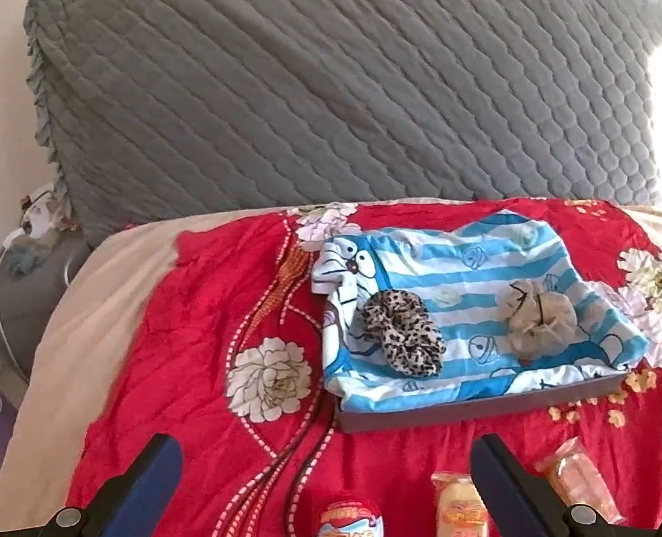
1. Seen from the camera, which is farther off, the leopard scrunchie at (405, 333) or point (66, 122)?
Point (66, 122).
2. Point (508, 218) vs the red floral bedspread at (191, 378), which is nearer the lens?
The red floral bedspread at (191, 378).
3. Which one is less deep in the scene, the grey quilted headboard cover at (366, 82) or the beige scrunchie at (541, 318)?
The beige scrunchie.
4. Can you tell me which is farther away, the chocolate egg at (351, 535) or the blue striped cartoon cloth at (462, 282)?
The blue striped cartoon cloth.
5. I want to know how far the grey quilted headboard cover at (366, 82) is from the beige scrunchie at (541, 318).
About 48.7cm.
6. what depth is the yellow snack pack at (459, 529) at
About 21.3cm.
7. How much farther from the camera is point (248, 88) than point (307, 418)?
About 24.7cm.
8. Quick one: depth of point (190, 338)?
About 39.7cm.
